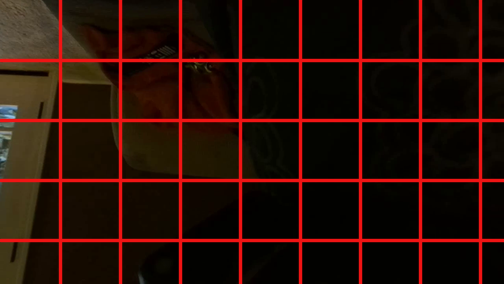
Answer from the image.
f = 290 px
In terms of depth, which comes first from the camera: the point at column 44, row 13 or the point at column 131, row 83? the point at column 131, row 83
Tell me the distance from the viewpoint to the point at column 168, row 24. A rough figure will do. 70 centimeters
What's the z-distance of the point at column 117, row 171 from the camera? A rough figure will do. 150 centimeters
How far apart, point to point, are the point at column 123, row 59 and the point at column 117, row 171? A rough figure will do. 91 centimeters
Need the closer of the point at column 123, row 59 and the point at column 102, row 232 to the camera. the point at column 123, row 59
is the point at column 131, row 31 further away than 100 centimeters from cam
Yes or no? no
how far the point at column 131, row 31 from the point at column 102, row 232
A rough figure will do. 111 centimeters
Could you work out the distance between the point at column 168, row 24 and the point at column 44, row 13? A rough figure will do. 85 centimeters
